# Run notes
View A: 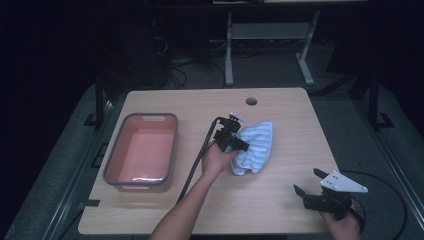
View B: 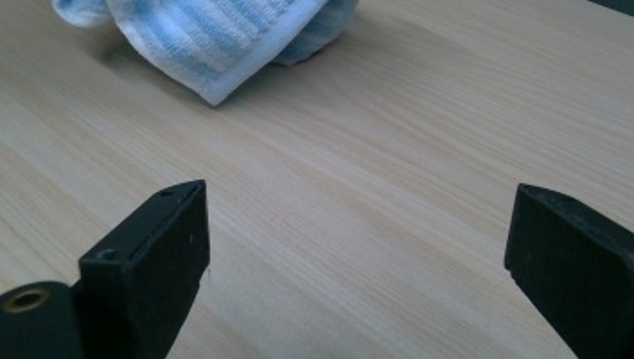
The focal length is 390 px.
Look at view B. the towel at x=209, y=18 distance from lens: 193 millimeters
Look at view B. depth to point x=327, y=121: 220 millimeters
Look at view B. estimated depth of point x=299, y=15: 196 millimeters
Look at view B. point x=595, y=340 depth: 71 millimeters
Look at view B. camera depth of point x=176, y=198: 86 millimeters
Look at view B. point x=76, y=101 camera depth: 201 millimeters
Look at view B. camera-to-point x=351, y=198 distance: 184 millimeters
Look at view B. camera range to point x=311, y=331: 142 millimeters
